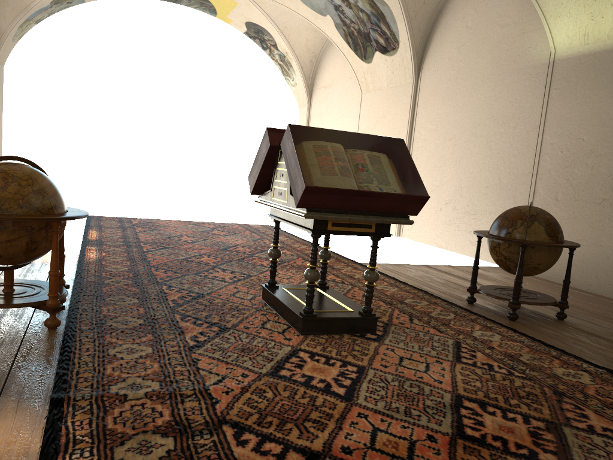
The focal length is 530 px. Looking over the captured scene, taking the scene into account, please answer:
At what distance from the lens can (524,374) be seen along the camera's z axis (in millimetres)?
4500

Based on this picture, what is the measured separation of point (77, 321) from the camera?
4760mm

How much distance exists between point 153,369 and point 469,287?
15.3 ft

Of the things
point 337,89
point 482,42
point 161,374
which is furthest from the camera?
point 337,89

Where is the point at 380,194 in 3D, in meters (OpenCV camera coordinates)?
(0.66, -0.41, 4.74)

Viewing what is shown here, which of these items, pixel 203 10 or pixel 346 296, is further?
pixel 203 10

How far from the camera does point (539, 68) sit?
33.7 ft

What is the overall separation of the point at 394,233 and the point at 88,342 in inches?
449

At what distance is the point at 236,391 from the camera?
3.61 metres

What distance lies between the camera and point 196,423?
3126 mm

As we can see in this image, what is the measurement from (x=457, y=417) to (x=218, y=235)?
27.7 ft

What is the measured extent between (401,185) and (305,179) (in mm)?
964

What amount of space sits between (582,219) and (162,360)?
7861 millimetres

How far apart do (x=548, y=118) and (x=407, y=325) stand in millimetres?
6337

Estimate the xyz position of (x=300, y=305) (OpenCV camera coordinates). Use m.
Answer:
(-0.06, 0.66, 5.40)

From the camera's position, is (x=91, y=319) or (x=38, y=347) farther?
(x=91, y=319)

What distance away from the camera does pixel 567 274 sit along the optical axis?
6.64 metres

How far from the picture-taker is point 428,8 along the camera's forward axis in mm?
13309

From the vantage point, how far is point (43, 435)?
2.83m

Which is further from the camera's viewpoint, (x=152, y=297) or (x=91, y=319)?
(x=152, y=297)

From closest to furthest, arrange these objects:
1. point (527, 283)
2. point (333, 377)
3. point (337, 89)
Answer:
point (333, 377) → point (527, 283) → point (337, 89)

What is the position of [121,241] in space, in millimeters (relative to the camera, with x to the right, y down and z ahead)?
(-3261, 8, 9371)

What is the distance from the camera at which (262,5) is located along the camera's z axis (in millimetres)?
18245
